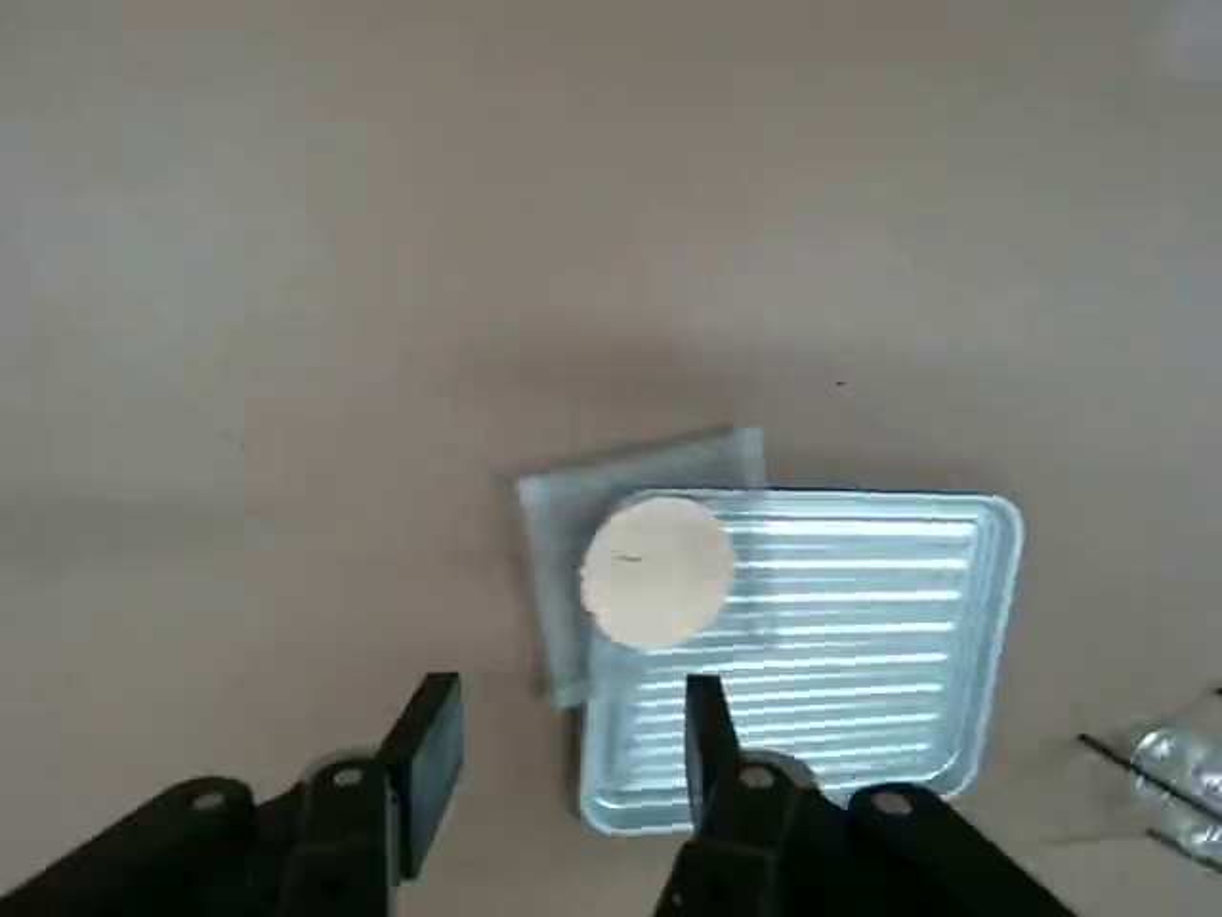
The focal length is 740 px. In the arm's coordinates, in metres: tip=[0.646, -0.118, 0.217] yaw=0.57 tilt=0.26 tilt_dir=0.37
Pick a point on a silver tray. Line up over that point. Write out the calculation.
Silver tray: at (820, 650)
Going straight down, the gripper lands at: (490, 495)
Offset right in the image ~ 0.185 m
Offset up in the image ~ -0.103 m
Image right, in the arm's axes = (cos(yaw), sin(yaw)) = (cos(0.57), sin(0.57)) = (0.842, 0.540)
Image up, in the arm's axes = (-sin(yaw), cos(yaw)) = (-0.540, 0.842)
Move = offset right * image right + offset up * image up = 0.185 * (0.842, 0.540) + (-0.103) * (-0.540, 0.842) = (0.211, 0.013) m
New position = tip + move = (0.646, -0.118) + (0.211, 0.013) = (0.857, -0.105) m
Length of the move = sqrt(0.211**2 + 0.013**2) = 0.211 m
Already lined up (within 0.02 m)? 0.211 >= 0.02, so no
